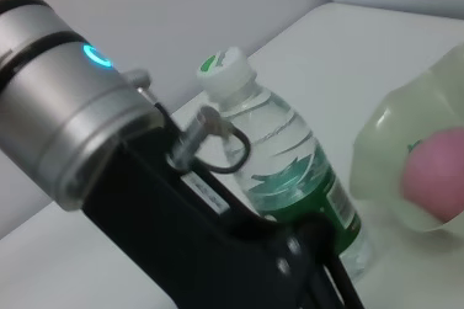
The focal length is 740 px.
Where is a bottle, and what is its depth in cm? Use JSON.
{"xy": [287, 179], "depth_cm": 46.8}
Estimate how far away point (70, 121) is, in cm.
31.7
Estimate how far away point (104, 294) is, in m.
0.670
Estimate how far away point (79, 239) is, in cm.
78.2
